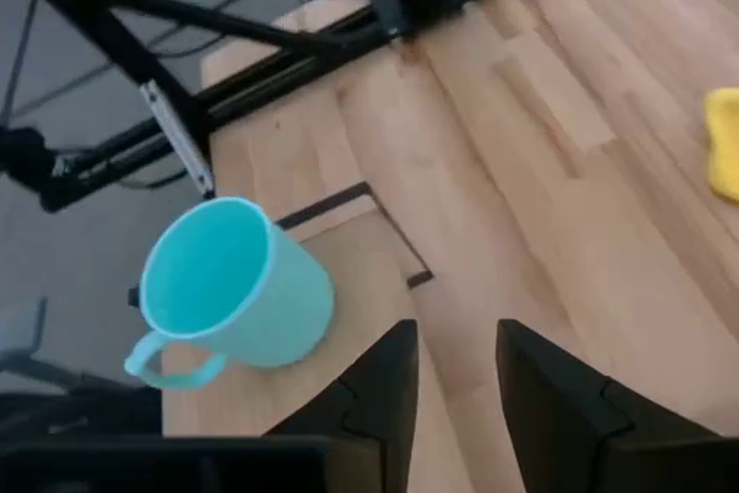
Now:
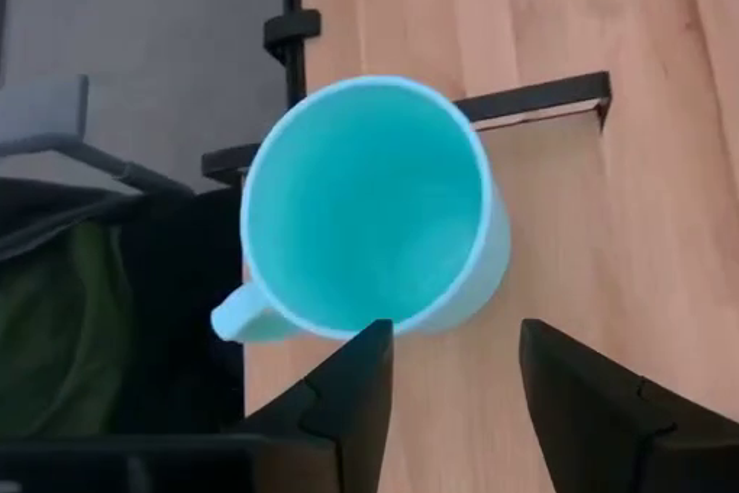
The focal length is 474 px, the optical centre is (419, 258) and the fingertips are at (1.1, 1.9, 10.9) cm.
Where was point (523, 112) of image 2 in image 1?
[319, 214]
